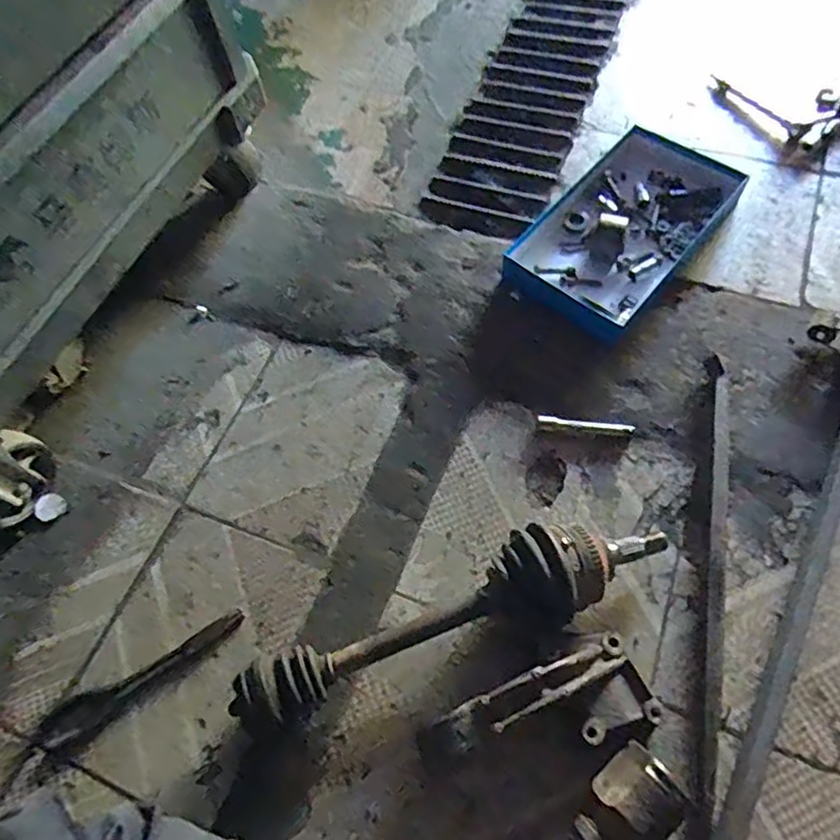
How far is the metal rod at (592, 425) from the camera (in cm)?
81.3
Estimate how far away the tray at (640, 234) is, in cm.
93.4
